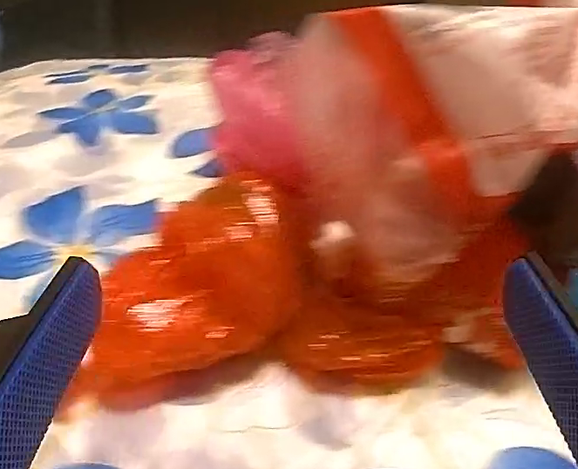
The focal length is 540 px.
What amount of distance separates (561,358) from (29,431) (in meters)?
0.092

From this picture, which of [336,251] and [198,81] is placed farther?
[198,81]

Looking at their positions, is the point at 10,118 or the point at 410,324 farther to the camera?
the point at 10,118

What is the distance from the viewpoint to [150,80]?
18.21 inches

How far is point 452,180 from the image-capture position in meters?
0.159

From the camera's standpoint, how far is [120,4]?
1.205 meters

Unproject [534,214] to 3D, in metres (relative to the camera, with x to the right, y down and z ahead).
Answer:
(0.092, -0.004, 0.188)

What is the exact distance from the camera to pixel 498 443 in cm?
18.6

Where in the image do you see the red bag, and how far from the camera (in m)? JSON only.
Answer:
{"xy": [218, 302], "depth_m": 0.186}

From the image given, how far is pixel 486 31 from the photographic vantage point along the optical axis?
0.145 meters

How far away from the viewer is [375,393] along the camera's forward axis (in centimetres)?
20.3

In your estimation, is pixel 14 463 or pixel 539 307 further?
pixel 539 307

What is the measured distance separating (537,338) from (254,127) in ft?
0.484

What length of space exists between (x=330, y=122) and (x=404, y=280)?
0.200ft

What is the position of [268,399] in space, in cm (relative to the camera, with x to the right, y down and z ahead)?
(-0.8, 6.2, 19.5)

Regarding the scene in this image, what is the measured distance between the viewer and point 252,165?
0.703ft

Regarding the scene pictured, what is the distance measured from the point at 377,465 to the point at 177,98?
1.083ft

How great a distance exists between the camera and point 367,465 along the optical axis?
176 millimetres
